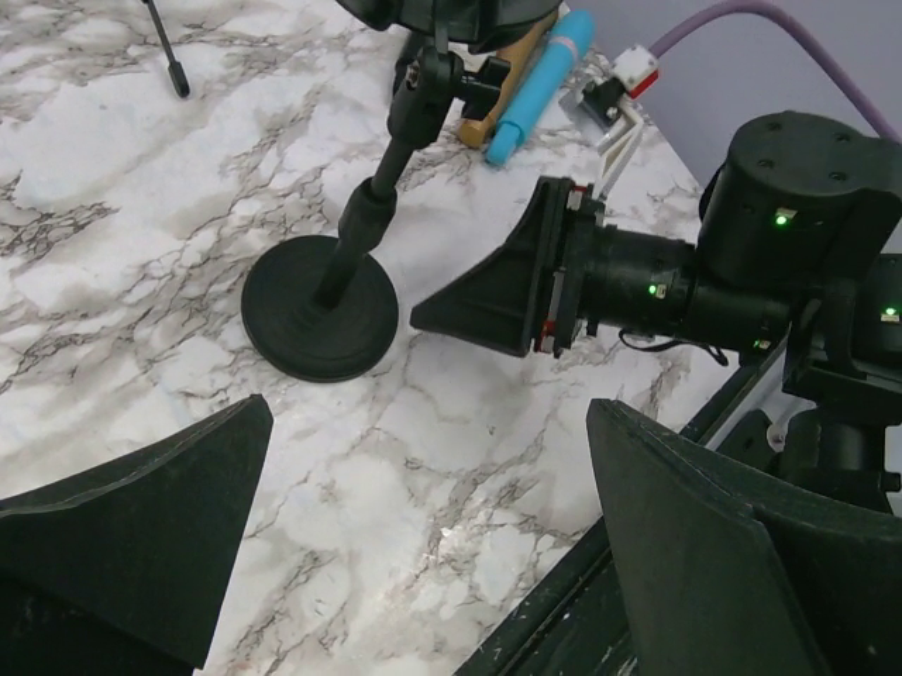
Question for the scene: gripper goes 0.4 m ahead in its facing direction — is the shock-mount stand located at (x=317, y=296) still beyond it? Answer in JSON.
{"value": false}
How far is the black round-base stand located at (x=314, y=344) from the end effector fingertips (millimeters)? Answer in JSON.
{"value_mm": 240}
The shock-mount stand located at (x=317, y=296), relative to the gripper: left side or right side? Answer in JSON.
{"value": "left"}
